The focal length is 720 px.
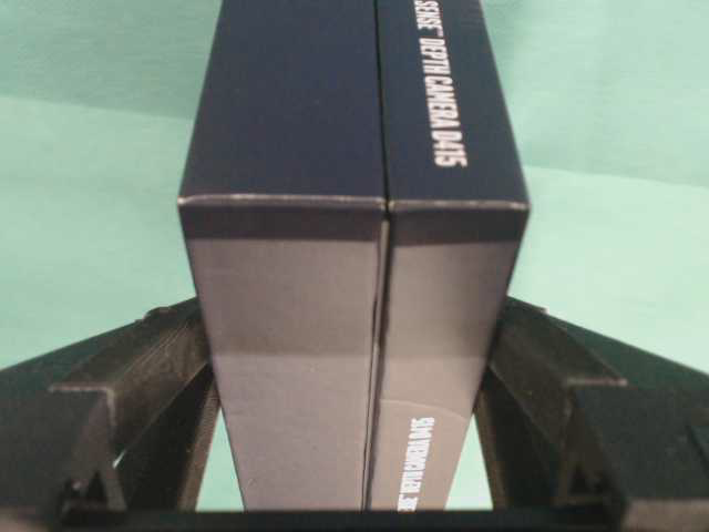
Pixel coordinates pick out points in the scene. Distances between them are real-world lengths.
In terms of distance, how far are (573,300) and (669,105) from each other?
0.250 ft

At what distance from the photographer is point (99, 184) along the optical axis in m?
0.256

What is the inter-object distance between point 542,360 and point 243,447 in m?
0.064

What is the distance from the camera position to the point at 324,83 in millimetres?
114

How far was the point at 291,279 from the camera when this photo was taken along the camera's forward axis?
0.355 ft

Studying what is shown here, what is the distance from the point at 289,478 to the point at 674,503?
8.8 centimetres

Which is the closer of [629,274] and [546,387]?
[546,387]

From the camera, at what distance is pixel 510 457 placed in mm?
127

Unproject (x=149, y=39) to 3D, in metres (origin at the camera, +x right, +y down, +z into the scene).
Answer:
(-0.064, -0.076, 0.230)

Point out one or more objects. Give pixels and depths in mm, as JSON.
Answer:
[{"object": "held box", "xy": [348, 254], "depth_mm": 104}]

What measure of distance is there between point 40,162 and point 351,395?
17.6 cm

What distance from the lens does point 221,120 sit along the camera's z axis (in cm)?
10.7

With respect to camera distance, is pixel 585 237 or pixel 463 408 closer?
pixel 463 408

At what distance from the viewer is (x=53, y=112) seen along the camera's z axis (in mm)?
244

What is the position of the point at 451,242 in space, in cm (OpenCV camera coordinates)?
(1.5, -0.5, 10.3)

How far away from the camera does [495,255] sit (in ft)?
0.347

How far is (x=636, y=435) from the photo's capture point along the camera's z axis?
0.270ft

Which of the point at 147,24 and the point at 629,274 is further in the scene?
the point at 629,274
